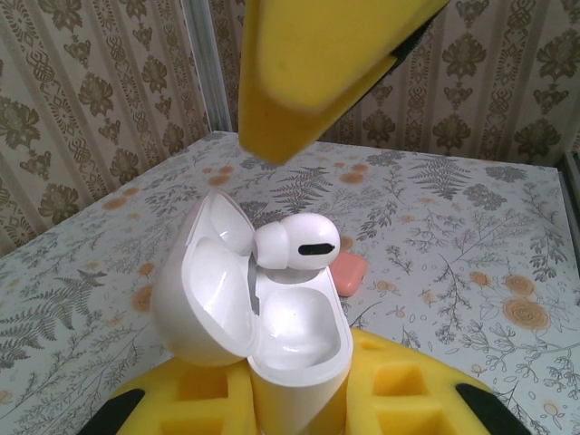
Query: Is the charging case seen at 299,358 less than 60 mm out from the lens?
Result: No
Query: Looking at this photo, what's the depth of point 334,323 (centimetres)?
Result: Roughly 7.8 cm
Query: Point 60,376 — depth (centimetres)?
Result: Roughly 33.4 cm
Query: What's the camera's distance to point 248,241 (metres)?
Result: Roughly 0.097 m
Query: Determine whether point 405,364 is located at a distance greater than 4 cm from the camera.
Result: Yes
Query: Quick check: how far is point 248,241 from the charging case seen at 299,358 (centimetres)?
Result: Roughly 3.5 cm
